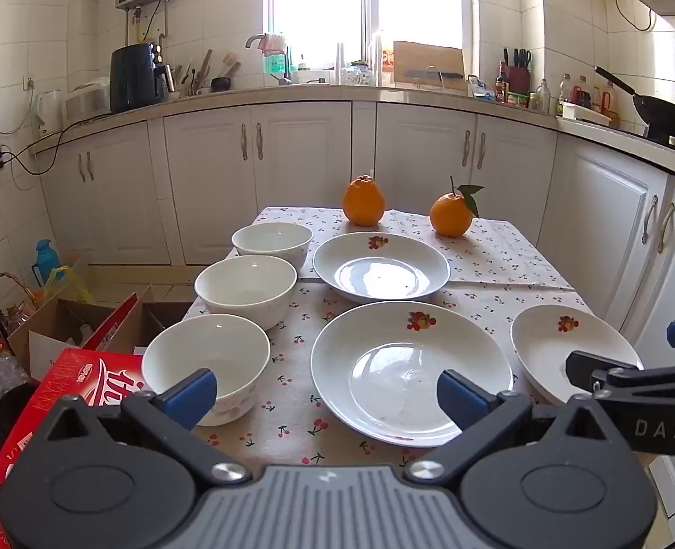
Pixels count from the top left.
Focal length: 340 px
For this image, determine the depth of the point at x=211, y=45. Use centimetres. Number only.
136.3
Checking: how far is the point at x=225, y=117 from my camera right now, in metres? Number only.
1.131
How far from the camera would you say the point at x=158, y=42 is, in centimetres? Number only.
131.4
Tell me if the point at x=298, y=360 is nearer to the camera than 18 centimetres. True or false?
False
